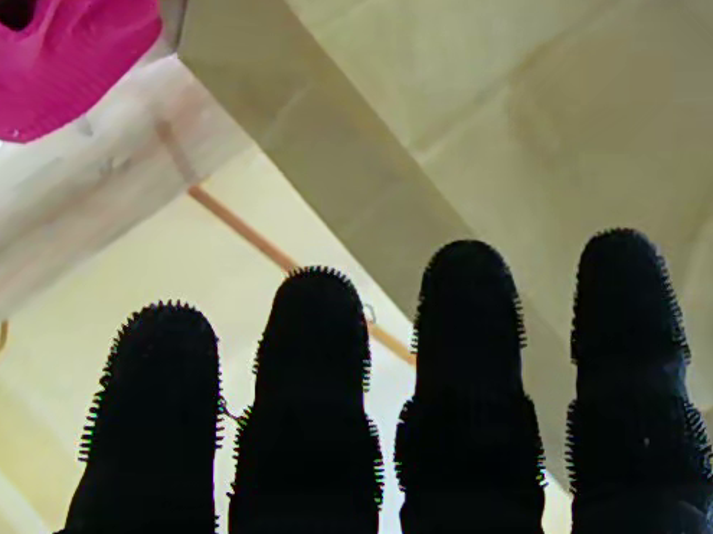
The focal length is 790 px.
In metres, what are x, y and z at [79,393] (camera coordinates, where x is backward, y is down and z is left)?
(-0.607, 0.089, 0.193)

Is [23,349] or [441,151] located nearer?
[441,151]

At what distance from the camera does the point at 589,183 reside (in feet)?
0.93

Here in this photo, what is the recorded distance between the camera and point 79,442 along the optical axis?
23.61 inches

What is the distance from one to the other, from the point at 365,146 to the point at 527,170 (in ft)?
0.19

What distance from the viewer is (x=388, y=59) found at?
267 mm

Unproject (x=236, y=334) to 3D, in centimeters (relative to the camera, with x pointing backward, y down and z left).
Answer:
(-63.7, 5.1, 8.9)

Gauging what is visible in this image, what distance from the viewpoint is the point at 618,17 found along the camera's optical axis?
0.30 metres

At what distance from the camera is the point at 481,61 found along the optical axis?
0.28m

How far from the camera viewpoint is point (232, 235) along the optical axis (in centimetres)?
65.0

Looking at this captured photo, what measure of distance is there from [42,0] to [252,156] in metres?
0.43

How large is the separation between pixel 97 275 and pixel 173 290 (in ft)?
0.18

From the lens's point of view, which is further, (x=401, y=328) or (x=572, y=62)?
(x=401, y=328)

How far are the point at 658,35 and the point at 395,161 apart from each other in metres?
0.13

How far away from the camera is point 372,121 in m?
0.27

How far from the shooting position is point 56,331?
61.3 cm

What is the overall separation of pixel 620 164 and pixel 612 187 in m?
0.01

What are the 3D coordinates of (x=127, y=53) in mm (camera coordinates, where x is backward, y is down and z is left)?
(-288, -76, 79)

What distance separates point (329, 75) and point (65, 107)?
94 millimetres

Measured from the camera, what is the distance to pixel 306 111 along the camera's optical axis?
29.8 centimetres
